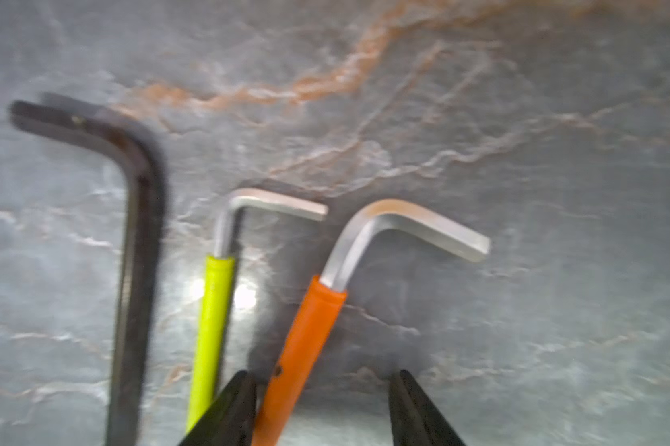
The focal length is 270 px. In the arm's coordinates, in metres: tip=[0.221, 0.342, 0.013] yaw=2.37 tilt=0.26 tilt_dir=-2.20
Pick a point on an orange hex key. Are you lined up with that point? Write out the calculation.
Orange hex key: pixel (309, 334)
Going straight down, the gripper lands at: (319, 387)
Error right in the picture ≈ -0.003 m
Error up in the picture ≈ 0.025 m
Picture right, in the arm's axes = (cos(yaw), sin(yaw)) = (cos(2.37), sin(2.37)) = (-0.717, 0.697)
Picture up, in the arm's axes = (-sin(yaw), cos(yaw)) = (-0.697, -0.717)
Move = error right * picture right + error up * picture up = -0.003 * (-0.717, 0.697) + 0.025 * (-0.697, -0.717) = (-0.015, -0.020) m
Target = tip + move = (0.221, 0.342) + (-0.015, -0.020) = (0.206, 0.322) m
Length of the move = sqrt((-0.015)^2 + (-0.020)^2) = 0.025 m
Lined up (within 0.02 m)? 0.025 >= 0.02, so no
